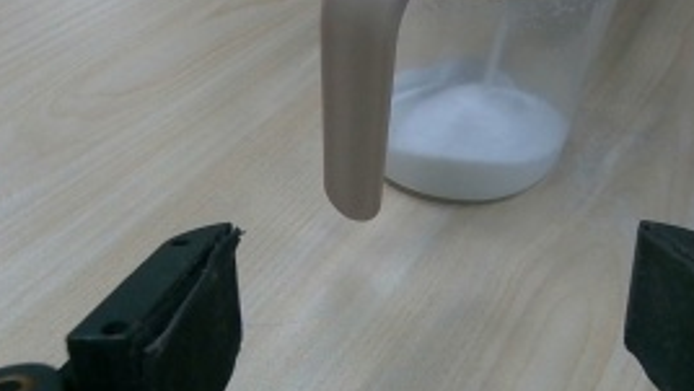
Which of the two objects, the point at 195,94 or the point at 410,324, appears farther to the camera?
the point at 195,94

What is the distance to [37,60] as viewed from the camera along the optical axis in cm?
24.7

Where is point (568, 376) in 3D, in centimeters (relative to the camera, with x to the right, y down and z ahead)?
(6.0, 4.9, 14.6)

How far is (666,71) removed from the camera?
0.777 feet

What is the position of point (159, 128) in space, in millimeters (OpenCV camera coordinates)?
(-70, -25, 217)

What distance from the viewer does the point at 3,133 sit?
0.217m

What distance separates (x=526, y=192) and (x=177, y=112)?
5.31 inches

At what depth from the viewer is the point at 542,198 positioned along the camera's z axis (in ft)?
0.620

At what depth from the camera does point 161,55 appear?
0.816 ft

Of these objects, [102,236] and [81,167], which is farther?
[81,167]

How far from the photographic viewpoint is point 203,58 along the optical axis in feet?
0.812

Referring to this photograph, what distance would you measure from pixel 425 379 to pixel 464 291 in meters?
0.031

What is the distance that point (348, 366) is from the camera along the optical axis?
15.0 centimetres

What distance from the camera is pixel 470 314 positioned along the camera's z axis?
0.524 ft

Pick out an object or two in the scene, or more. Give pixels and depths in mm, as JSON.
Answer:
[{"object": "beige handle", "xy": [353, 73], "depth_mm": 124}, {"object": "jug", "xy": [490, 60], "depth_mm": 149}]

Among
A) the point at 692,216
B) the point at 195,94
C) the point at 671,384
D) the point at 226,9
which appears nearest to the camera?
the point at 671,384

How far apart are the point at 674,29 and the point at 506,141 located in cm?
15.3

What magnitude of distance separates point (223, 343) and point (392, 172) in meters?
0.107
